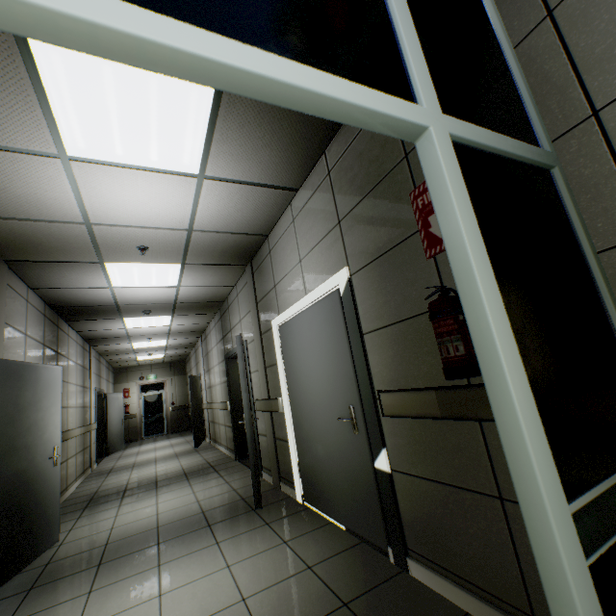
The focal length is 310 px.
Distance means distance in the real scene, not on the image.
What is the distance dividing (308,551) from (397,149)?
311 cm

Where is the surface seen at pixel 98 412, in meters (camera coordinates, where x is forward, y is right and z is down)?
(10.34, -7.03, 3.51)

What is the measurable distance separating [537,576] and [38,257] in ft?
16.9

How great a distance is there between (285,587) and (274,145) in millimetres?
3330

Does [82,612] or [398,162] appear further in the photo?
[82,612]

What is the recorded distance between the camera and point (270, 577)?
88.8 inches

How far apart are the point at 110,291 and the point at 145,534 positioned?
3558mm

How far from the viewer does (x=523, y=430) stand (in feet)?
2.30

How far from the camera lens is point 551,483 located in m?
0.69

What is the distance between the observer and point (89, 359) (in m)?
8.45

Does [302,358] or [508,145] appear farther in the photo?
[302,358]

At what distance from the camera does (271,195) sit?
3.27 m

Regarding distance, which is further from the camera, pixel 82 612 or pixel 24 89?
pixel 82 612

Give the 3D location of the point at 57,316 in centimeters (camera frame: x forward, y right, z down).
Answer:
(575, -468, 15)

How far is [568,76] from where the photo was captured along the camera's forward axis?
3.89 ft

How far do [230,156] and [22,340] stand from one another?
12.8 ft

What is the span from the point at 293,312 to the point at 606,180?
2.75m

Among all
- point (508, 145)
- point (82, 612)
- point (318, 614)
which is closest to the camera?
point (508, 145)

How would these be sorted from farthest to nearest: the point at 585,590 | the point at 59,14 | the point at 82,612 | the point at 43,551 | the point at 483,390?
the point at 43,551
the point at 82,612
the point at 483,390
the point at 585,590
the point at 59,14

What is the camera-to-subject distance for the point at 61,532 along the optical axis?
3920 mm

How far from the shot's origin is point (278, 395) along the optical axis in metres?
4.09

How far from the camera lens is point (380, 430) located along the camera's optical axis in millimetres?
2252

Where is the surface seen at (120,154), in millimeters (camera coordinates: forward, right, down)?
(2418, -1470, -1205)
